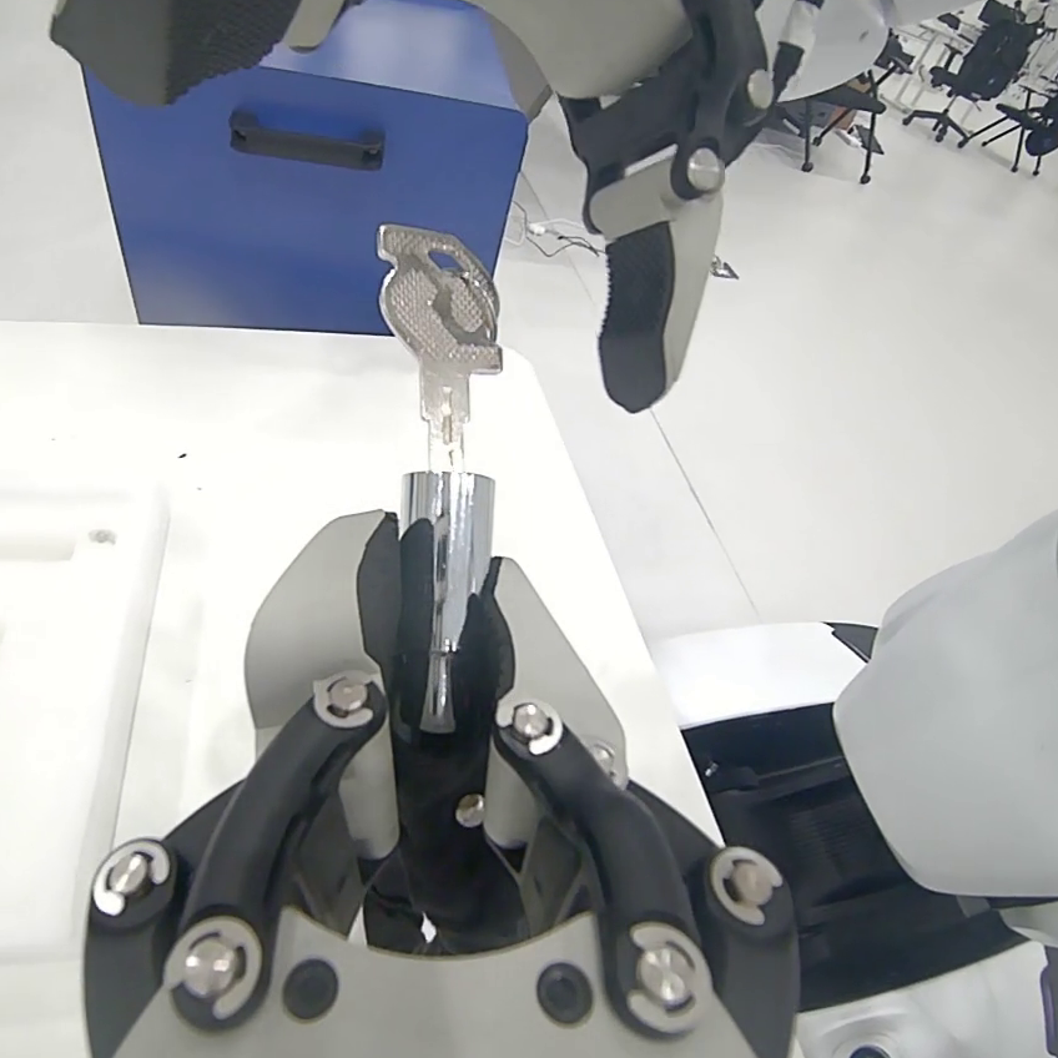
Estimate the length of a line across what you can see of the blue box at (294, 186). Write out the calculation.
Physical size ≈ 42.7 cm
Endpoints: (120, 239), (525, 118)
Size in the image = √((525 − 120)² + (239 − 118)²) = 423 px
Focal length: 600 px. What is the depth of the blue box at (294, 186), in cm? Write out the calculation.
Distance = focal length × physical size ÷ size in the image = 600 × 42.7 ÷ 423 = 60.6 cm
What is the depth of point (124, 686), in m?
0.36
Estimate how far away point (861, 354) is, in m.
2.13
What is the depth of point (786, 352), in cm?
204.1
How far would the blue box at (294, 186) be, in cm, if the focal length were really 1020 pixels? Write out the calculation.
Distance = focal length × physical size ÷ size in the image = 1020 × 42.7 ÷ 423 = 103.0 cm
